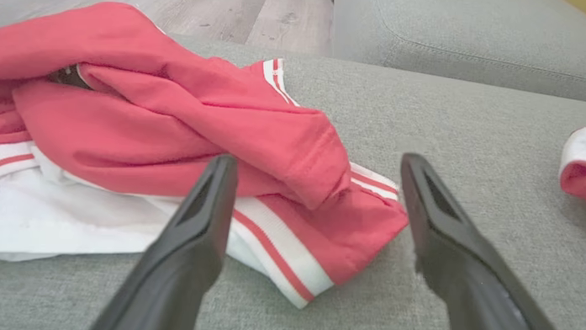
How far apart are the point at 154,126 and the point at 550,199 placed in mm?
225

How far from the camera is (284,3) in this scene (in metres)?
1.621

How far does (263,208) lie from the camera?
6.83 inches

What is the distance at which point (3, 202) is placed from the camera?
17.8cm

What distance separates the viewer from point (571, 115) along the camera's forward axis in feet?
1.155

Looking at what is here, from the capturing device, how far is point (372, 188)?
20.4 centimetres

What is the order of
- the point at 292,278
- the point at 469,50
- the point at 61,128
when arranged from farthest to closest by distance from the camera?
1. the point at 469,50
2. the point at 61,128
3. the point at 292,278

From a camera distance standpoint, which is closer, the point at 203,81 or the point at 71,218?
the point at 71,218

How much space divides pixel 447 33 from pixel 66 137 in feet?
1.847

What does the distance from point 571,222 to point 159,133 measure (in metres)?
0.225

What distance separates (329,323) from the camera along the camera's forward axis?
0.164m

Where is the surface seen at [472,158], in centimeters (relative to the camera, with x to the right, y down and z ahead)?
(11.7, -0.4, 26.2)

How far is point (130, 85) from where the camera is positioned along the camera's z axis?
0.188 metres

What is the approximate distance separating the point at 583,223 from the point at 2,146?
308 millimetres

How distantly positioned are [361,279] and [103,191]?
0.121 metres

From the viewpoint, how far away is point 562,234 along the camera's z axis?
21.7cm

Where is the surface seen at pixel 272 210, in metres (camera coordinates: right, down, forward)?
(-0.008, 0.018, 0.173)

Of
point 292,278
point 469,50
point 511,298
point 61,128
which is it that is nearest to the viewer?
point 511,298

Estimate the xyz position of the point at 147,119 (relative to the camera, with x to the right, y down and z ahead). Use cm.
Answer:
(-6.2, -2.0, 17.9)

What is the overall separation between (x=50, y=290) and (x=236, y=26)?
1.300 meters

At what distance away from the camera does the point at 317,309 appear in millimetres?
167

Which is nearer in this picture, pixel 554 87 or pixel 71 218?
pixel 71 218
